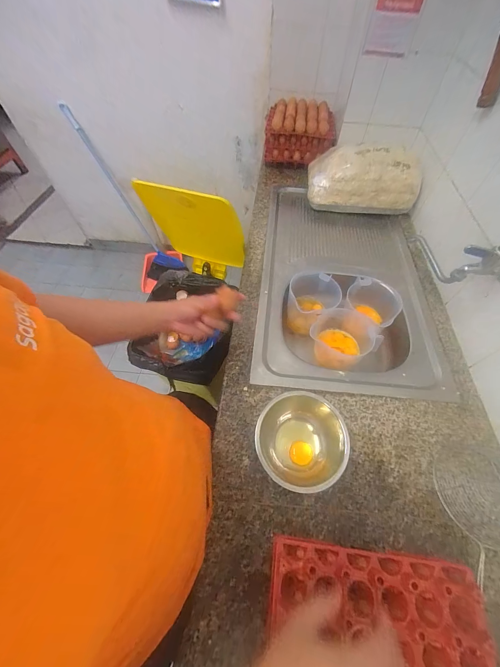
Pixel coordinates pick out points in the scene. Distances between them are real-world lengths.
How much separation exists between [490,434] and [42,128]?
228.4 centimetres

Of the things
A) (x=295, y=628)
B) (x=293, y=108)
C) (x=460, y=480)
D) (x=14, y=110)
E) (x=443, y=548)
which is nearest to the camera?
(x=295, y=628)

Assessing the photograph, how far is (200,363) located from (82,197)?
1.640 meters

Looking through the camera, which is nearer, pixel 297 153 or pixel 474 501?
pixel 474 501

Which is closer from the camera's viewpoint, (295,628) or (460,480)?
(295,628)

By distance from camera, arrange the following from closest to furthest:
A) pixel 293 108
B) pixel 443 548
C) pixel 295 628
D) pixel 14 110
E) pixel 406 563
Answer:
1. pixel 295 628
2. pixel 406 563
3. pixel 443 548
4. pixel 293 108
5. pixel 14 110

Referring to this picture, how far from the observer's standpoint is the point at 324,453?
0.539 meters

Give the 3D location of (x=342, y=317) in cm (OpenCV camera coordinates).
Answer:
(28.8, -5.2, 79.6)

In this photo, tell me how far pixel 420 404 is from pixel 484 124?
772mm

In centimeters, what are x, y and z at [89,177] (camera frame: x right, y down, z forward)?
(-97.0, -96.0, 161.6)

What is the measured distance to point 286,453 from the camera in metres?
0.553

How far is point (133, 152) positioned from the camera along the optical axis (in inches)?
59.34

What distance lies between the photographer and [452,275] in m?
0.586

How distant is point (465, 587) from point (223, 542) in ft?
1.210

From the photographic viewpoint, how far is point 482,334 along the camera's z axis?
2.048ft

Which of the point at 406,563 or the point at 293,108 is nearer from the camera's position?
the point at 406,563

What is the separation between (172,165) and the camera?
5.129 feet

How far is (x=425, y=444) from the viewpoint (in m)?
0.556

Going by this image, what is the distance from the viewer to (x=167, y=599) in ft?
1.081

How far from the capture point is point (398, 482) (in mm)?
517

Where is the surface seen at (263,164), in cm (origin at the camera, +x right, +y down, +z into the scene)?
(6.3, -75.6, 113.3)

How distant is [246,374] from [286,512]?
284 millimetres

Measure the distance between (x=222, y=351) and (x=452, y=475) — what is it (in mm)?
661
